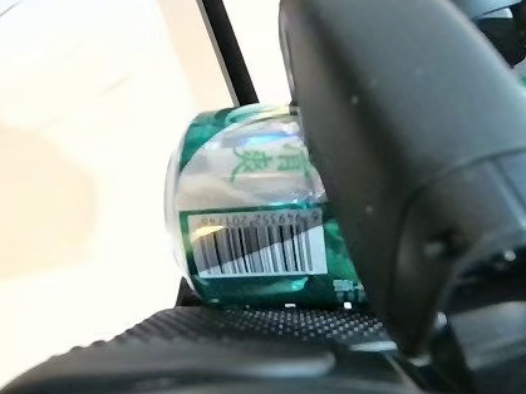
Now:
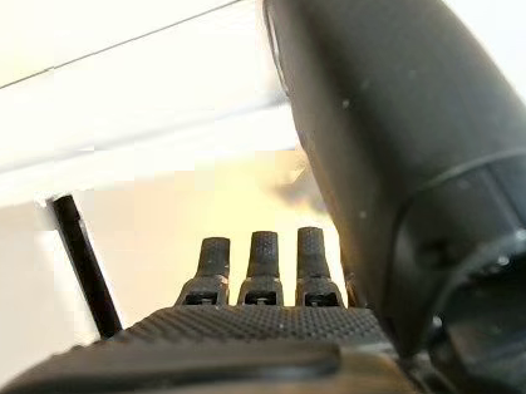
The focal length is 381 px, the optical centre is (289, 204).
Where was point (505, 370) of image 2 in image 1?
on the gripper
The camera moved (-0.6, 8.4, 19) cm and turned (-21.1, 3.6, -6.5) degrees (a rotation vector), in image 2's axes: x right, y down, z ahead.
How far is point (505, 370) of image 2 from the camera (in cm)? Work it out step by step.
Same point in image 1: it moves with the camera, so can't triangulate
Estimated depth ≈ 4.9 cm
